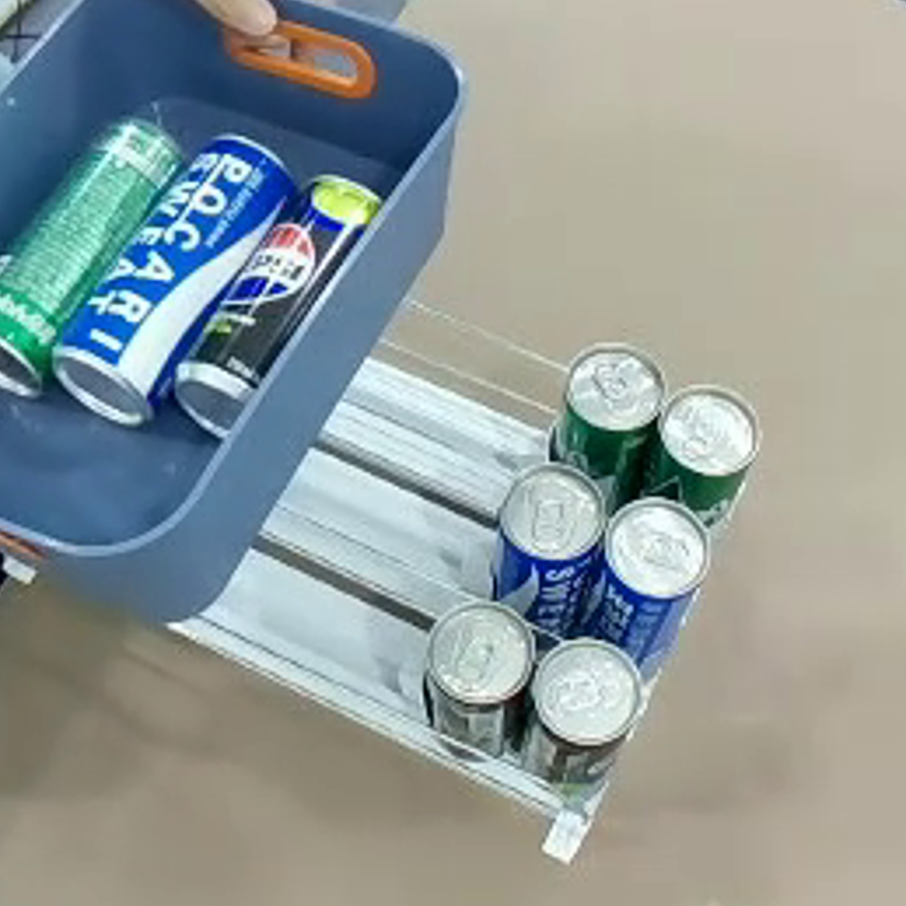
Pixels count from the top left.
Determine whether the dark can at (477, 648) is narrower than 2 centimetres. Format: JSON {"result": false}
Okay, and how long is the blue can at (120, 351)? (in centimeters) Round it. Format: JSON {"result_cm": 15}
Give me the range from the camera to the dark blue rectangular plastic bin at (176, 547). (in centimeters) Round it. Format: JSON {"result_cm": 49}
What's the depth of the dark can at (477, 648) in this frame? (in centimeters) Round it. Format: JSON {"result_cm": 59}
